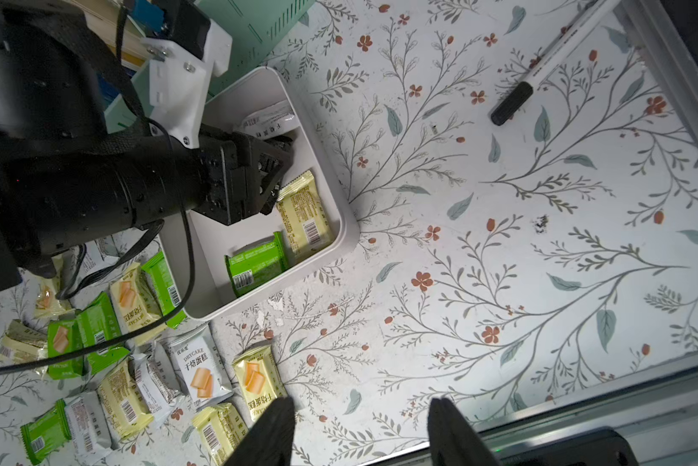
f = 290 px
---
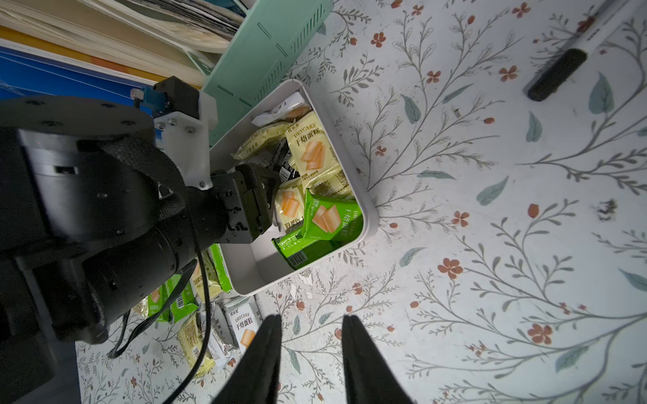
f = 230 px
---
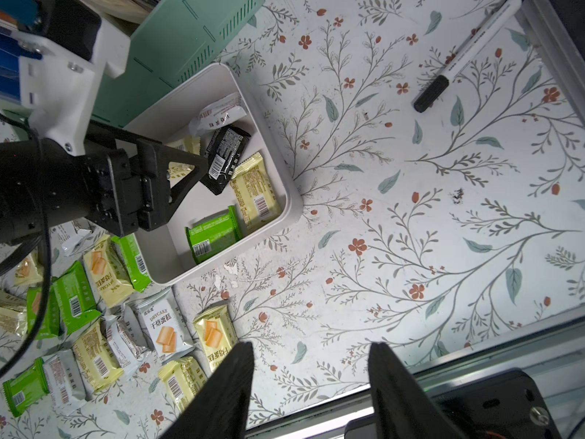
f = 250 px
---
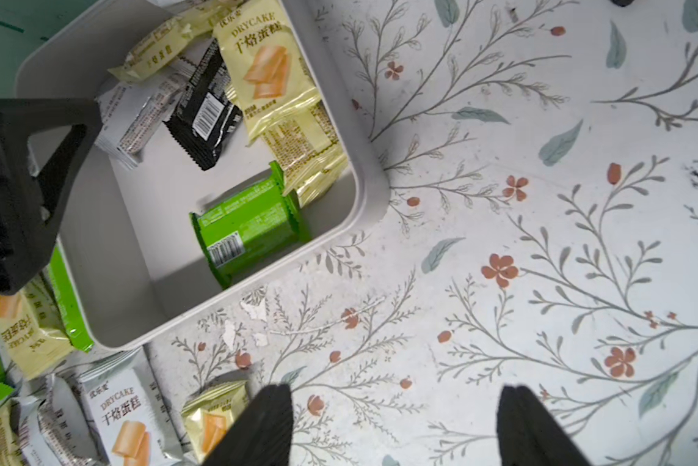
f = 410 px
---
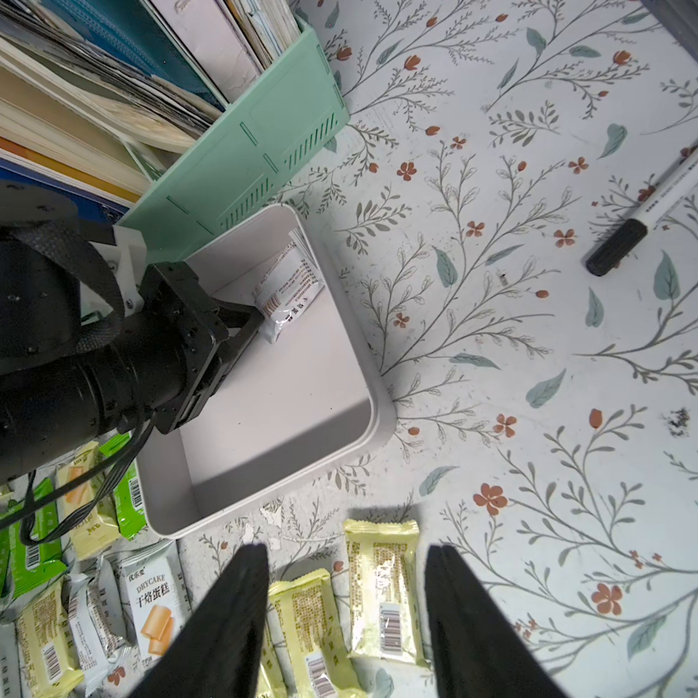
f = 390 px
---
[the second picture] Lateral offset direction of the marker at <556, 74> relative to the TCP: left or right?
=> Right.
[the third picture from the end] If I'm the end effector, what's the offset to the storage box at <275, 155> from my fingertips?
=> Left 4.7 centimeters, then up 1.7 centimeters, then forward 22.5 centimeters.
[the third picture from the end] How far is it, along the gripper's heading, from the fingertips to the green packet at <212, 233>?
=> 20.3 centimeters.
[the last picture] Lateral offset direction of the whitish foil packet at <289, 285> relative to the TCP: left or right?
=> Left.
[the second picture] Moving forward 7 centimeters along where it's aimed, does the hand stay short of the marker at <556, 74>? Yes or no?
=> Yes.
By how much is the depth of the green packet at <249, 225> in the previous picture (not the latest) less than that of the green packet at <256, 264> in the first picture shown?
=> 4.8 centimeters.
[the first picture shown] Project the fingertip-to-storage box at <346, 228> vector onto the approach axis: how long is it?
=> 17.8 centimeters.
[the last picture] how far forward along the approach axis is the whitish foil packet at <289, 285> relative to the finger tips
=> 25.4 centimeters.
